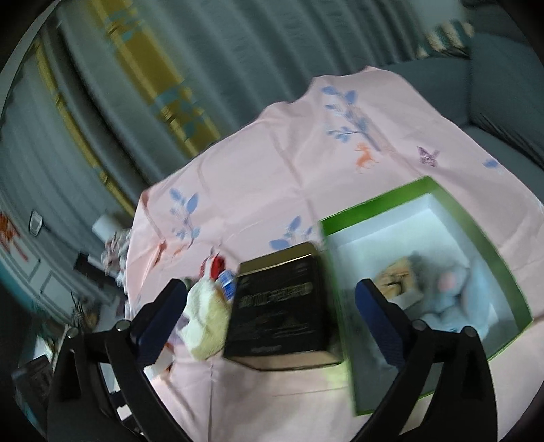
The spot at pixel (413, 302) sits 0.17 metres from the camera.
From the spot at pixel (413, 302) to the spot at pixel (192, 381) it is 0.37 metres.
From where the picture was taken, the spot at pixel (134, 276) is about 0.67 metres away.
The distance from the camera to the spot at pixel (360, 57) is 0.71 metres.
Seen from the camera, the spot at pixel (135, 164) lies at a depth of 0.99 metres.
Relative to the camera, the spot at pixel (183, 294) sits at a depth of 0.10 metres.
